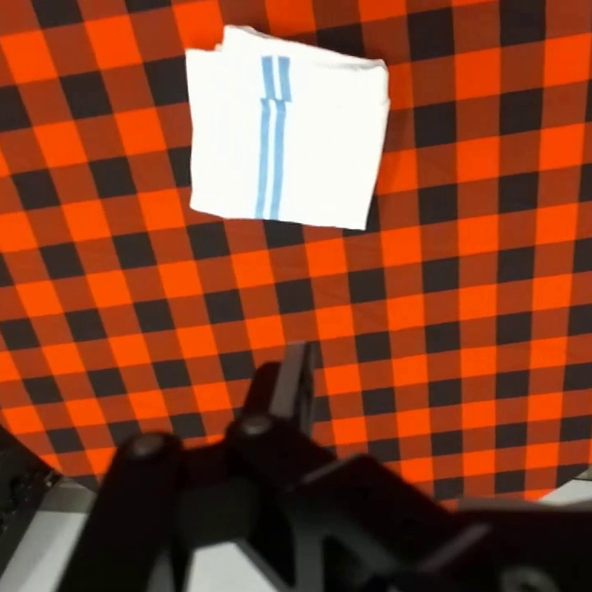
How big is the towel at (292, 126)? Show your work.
Real size ≈ 17.2 cm
Edges: (192, 118), (384, 135)
Size in the image = √((384 − 192)² + (135 − 118)²) = 193 px
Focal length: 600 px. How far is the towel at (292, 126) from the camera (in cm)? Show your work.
Distance = focal length × real size / size in the image = 600 × 17.2 / 193 = 53.5 cm
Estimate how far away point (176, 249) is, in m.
0.64
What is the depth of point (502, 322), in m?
0.67
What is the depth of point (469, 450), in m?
0.77
